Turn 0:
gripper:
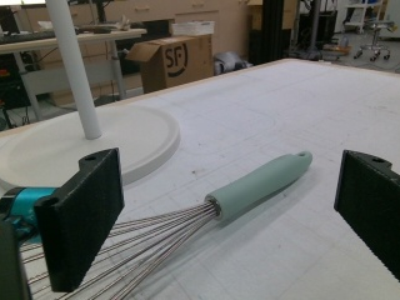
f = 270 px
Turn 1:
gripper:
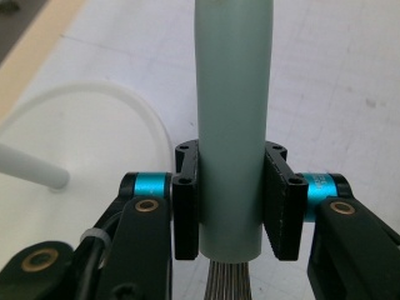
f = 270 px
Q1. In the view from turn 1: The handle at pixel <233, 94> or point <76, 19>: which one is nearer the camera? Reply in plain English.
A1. The nearer to the camera, of the handle at pixel <233, 94> and point <76, 19>, is the handle at pixel <233, 94>.

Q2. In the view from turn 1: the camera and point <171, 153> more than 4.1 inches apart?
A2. yes

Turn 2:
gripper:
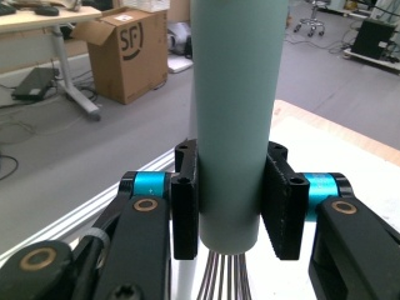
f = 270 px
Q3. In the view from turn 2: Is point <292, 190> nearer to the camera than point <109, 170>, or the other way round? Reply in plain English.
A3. Of point <109, 170> and point <292, 190>, the one in front from the camera's view is point <292, 190>.

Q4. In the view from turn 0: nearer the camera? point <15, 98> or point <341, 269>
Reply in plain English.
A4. Measured from the camera, the closer of point <15, 98> and point <341, 269> is point <341, 269>.

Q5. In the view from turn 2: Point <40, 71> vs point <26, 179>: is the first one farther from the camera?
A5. yes

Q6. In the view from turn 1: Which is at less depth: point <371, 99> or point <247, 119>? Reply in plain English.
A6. Weighing point <371, 99> against point <247, 119> for camera distance, the nearer is point <247, 119>.

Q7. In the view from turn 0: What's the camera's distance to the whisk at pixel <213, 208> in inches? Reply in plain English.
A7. Looking through the camera, the whisk at pixel <213, 208> is about 7.8 inches away.

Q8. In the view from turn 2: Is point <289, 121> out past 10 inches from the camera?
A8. yes

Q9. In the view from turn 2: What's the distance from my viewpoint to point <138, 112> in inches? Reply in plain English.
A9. The z-distance from the camera to point <138, 112> is 73.4 inches.

